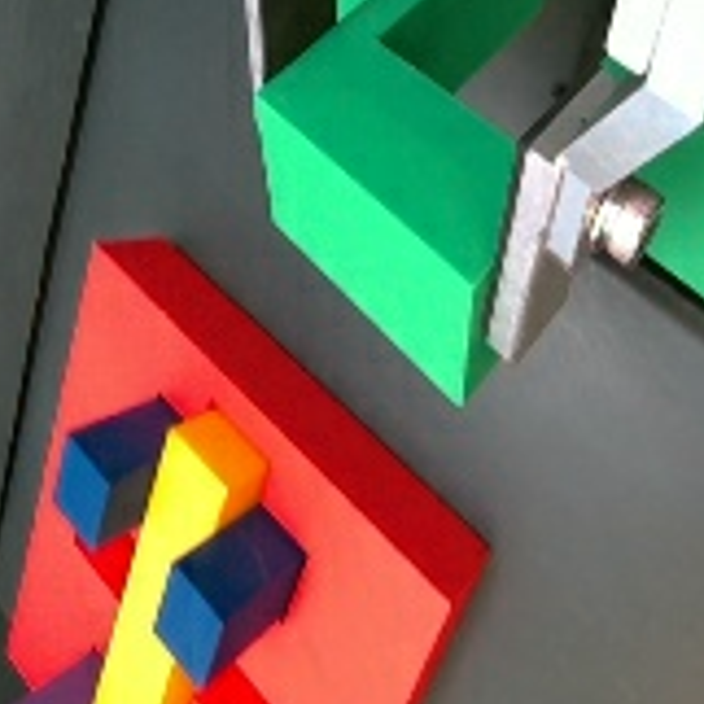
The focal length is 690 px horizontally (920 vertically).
As the crow flies, the surface at column 653, row 649 to the surface at column 526, row 513 is 68 mm.
The depth of the surface at column 526, row 513 is 318 mm.
In the depth comparison of the surface at column 6, row 45 and the surface at column 299, row 212, the closer one is the surface at column 299, row 212.
The camera is separated from the surface at column 15, row 115 by 418 mm.
